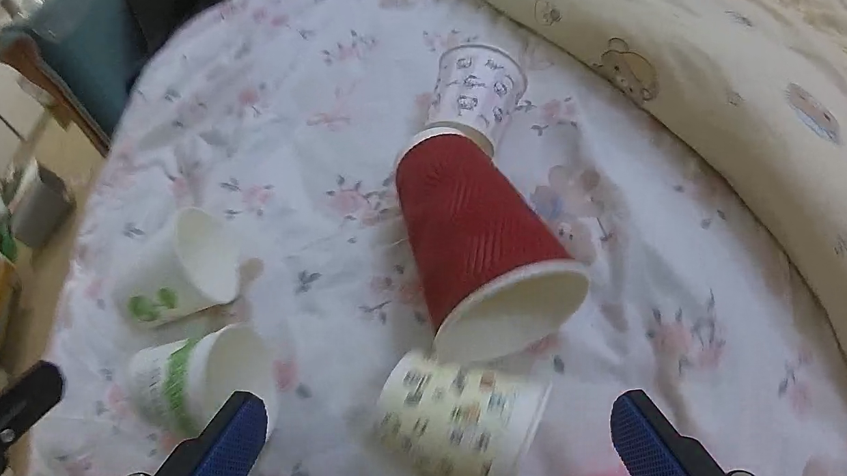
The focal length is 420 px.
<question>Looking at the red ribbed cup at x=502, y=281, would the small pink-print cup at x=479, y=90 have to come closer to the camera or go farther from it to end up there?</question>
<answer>closer</answer>
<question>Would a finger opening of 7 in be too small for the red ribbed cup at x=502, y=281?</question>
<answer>no</answer>
